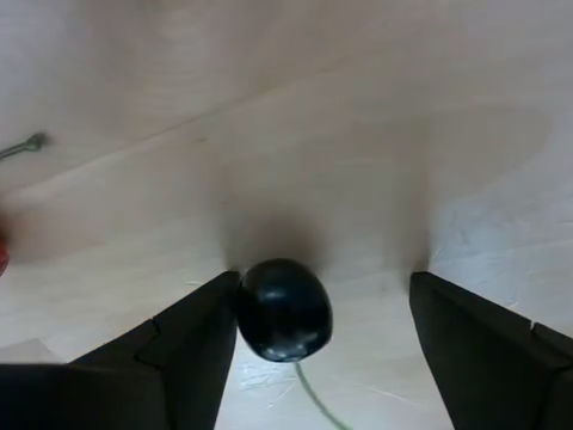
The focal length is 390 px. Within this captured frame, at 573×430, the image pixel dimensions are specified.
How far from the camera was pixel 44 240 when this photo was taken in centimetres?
9.3

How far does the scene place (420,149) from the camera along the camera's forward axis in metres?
0.078

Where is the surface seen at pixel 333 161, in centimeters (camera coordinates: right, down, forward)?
(1.0, -1.1, 8.0)

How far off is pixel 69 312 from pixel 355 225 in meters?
0.082

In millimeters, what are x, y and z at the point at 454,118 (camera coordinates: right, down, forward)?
(32, -19, 75)

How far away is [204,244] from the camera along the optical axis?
92 mm

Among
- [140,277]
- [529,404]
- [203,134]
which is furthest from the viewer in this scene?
[140,277]

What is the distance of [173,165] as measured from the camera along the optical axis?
8.1cm

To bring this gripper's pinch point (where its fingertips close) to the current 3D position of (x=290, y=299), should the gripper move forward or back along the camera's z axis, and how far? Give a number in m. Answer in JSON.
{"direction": "back", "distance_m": 0.019}

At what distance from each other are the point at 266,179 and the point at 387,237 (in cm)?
3.1

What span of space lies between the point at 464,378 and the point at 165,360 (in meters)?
0.056

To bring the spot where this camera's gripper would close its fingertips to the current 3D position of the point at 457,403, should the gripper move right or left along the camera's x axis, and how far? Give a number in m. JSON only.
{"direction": "right", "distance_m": 0.026}

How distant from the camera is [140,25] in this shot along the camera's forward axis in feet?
0.220

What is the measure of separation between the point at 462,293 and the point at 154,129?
0.242 feet

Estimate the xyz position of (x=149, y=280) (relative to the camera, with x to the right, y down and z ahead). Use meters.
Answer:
(-0.035, 0.017, 0.099)

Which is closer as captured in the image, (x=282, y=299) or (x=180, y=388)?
(x=180, y=388)

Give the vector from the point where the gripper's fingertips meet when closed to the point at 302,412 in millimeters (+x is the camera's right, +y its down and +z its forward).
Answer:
(-3, 47, 20)

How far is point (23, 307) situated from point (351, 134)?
100mm

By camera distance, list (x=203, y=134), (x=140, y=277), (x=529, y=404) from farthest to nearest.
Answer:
(x=140, y=277) > (x=203, y=134) > (x=529, y=404)

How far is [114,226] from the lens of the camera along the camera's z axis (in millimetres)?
90

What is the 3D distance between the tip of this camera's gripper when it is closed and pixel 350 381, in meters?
0.035

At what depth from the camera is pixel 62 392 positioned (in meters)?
0.039

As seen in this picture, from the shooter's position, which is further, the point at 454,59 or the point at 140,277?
the point at 140,277

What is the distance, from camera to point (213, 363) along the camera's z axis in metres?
0.084

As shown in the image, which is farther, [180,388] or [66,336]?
[66,336]

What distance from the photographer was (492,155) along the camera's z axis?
0.079m
